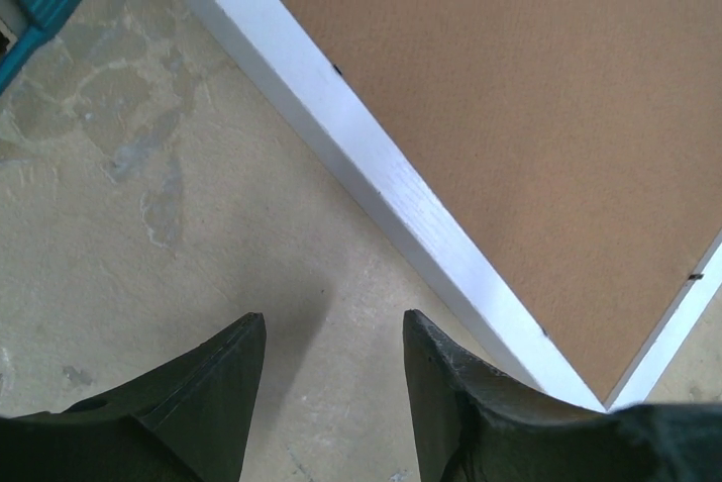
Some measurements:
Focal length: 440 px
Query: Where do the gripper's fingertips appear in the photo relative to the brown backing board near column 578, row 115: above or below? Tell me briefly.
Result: The gripper's fingertips appear below the brown backing board near column 578, row 115 in the photo.
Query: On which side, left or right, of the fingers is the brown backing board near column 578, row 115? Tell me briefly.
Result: It's right for the brown backing board.
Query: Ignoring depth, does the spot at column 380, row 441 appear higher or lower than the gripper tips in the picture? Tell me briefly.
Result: The spot at column 380, row 441 is lower in the picture.
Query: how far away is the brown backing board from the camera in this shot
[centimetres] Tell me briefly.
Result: 21.3 centimetres from the camera.
